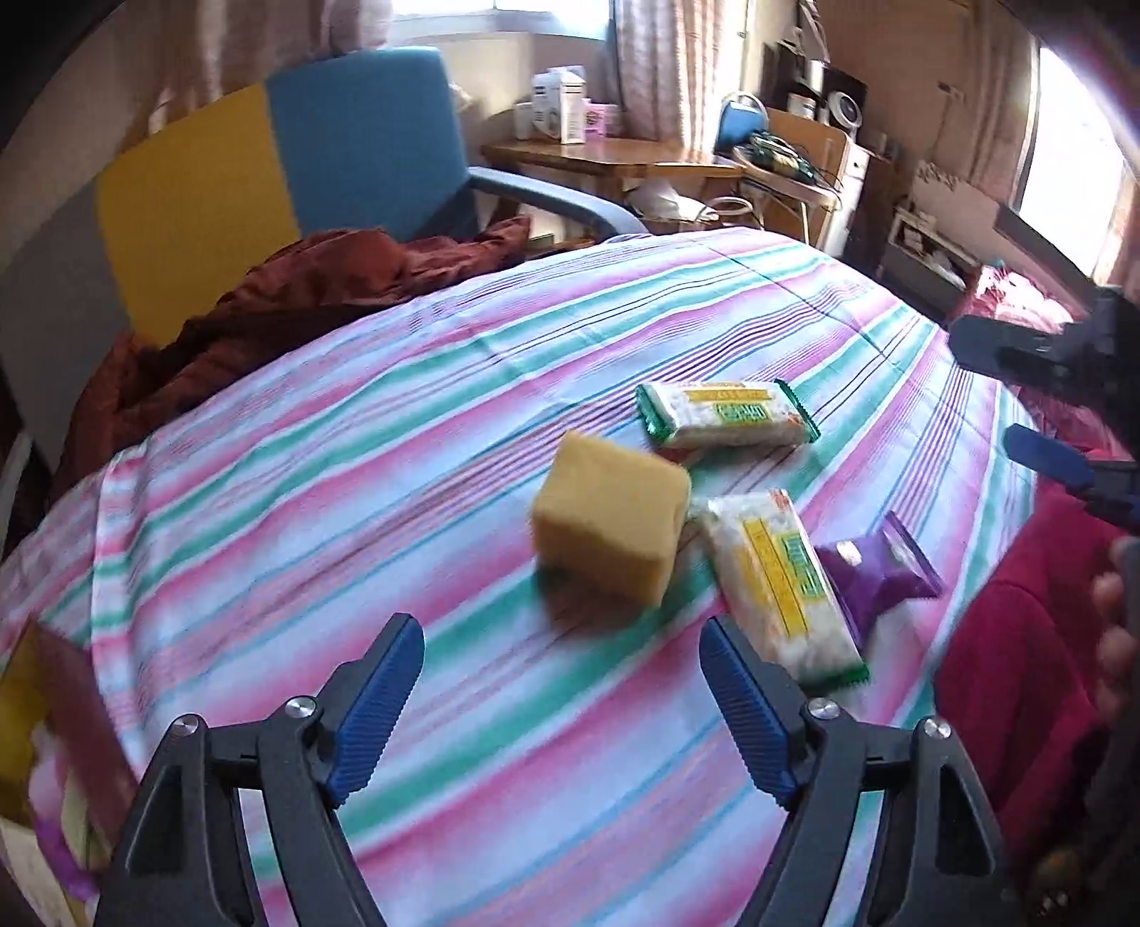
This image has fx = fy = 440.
Keeping the purple packet where it is, which way must the yellow sponge be moved to reach it, right or left? right
Is the yellow sponge narrow enough for the robot's fingers, which open to 10 centimeters? Reply YES or NO. YES.
